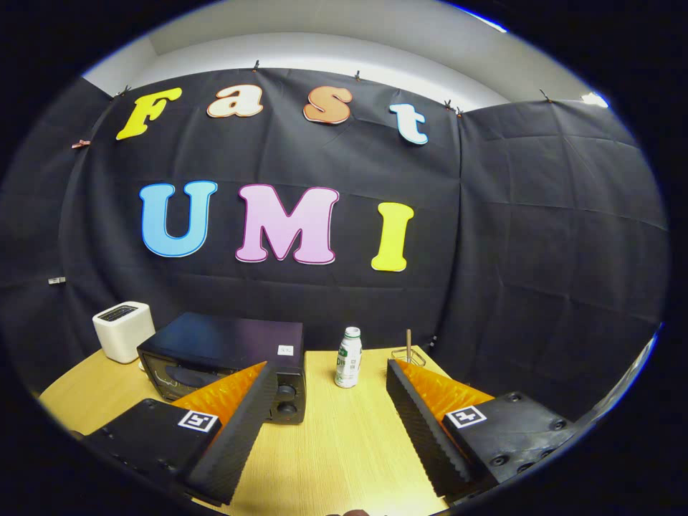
1. How far off is the thin stick near (408, 342) from whoever took this picture?
Close to 67.8cm.
2. Estimate the camera's range to the small plastic bottle near (348, 357).
I'd say 52.1cm.
3. Determine the distance from the spot at pixel (267, 335) to the thin stick near (408, 342).
Somewhere around 44.4cm.
4. Less than 200cm between the lens and the spot at pixel (398, 241)? (yes/no)
Yes
5. If you stretched a string from the small plastic bottle near (348, 357) straight to the spot at pixel (251, 254), how long would it be?
Somewhere around 55.7cm.
6. Looking at this photo, what's the depth of the spot at pixel (211, 153)?
It's about 73.9cm away.
